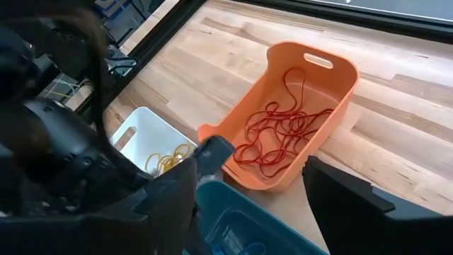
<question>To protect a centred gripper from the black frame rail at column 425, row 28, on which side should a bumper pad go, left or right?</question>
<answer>right</answer>
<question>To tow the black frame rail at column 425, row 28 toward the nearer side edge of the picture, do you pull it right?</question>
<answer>yes</answer>
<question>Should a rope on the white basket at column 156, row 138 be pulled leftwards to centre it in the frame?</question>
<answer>no</answer>
